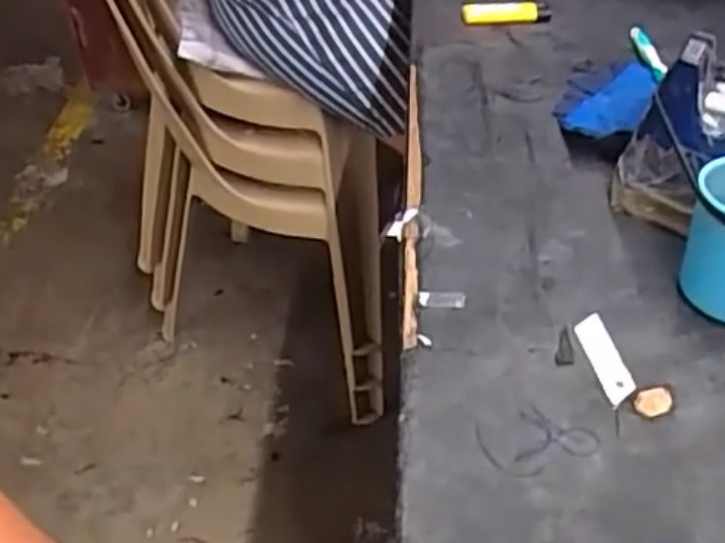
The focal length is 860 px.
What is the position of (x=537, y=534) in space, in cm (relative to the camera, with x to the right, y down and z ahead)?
(8.7, 13.0, 43.1)

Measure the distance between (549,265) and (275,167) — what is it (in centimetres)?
65.9

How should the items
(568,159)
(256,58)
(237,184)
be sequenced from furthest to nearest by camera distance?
(237,184) > (256,58) > (568,159)

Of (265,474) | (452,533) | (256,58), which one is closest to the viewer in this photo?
(452,533)

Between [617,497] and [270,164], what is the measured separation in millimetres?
805

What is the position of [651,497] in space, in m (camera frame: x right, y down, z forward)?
(0.148, 0.115, 0.444)

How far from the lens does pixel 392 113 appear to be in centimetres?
99.8

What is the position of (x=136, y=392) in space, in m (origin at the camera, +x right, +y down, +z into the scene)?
(-0.395, 0.211, 1.523)

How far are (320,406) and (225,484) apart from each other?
0.23 meters

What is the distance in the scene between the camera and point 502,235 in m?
0.58

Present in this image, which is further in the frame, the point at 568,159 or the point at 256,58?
the point at 256,58

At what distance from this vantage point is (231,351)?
159.9 centimetres

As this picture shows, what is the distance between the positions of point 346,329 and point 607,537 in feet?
3.13

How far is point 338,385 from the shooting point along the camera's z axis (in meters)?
1.53

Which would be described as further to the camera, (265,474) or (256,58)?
(265,474)

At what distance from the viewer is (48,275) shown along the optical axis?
181.0cm

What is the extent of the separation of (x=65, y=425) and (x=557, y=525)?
123.5 cm

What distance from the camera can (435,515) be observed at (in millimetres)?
437

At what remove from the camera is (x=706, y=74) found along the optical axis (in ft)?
1.80

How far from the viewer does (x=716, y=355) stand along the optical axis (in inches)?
20.10

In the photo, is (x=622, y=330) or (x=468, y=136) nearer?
(x=622, y=330)

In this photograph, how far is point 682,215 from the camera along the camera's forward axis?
574 millimetres

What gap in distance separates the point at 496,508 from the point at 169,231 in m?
1.05
